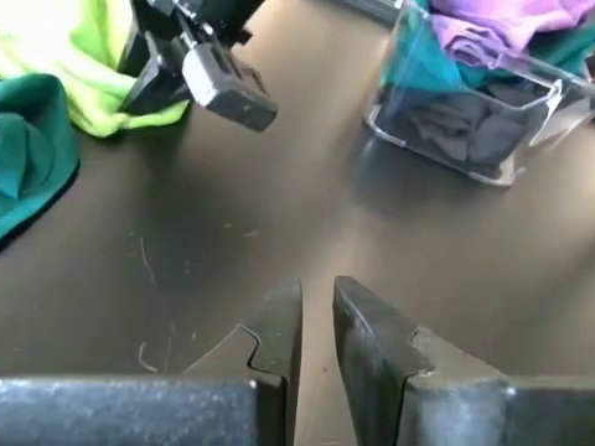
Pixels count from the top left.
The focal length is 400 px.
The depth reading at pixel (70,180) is 245 millimetres.
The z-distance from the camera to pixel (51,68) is 276 millimetres.
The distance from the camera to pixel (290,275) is 242 millimetres.
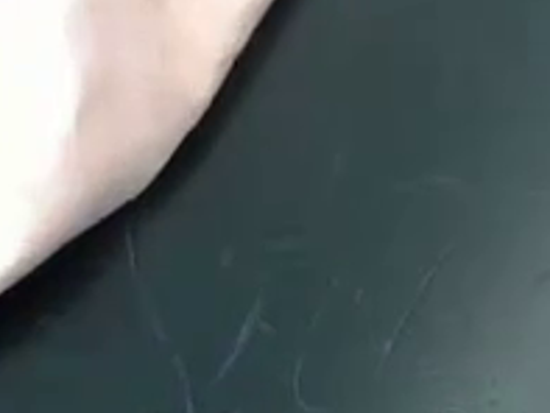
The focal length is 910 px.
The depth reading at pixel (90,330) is 201 millimetres.
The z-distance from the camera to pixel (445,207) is 215 millimetres.
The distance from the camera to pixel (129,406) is 192 millimetres.
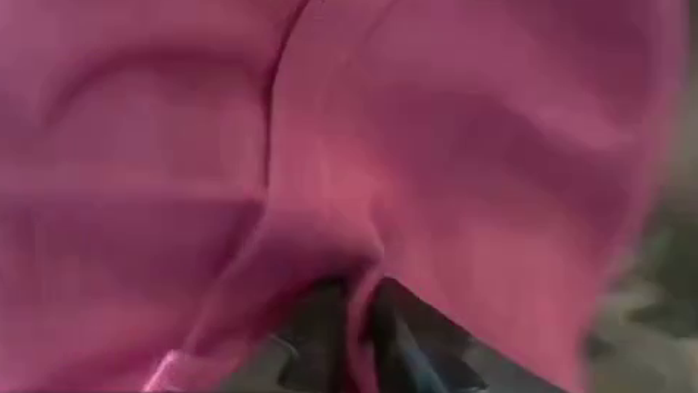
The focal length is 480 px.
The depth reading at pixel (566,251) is 129 millimetres.
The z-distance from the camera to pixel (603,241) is 130 millimetres.
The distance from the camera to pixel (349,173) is 105 millimetres.
